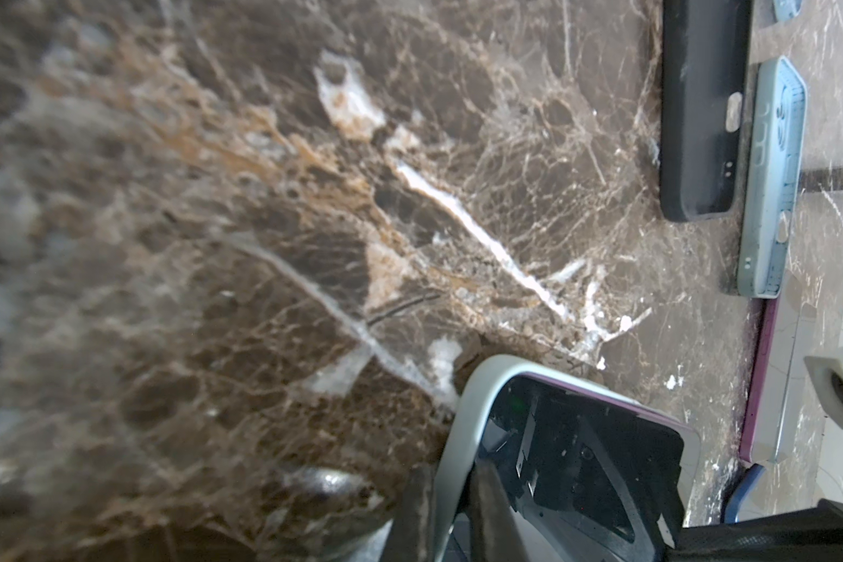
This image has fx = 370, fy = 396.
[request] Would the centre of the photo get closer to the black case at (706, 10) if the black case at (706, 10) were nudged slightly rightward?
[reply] No
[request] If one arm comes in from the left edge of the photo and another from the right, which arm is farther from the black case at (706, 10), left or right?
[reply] Left
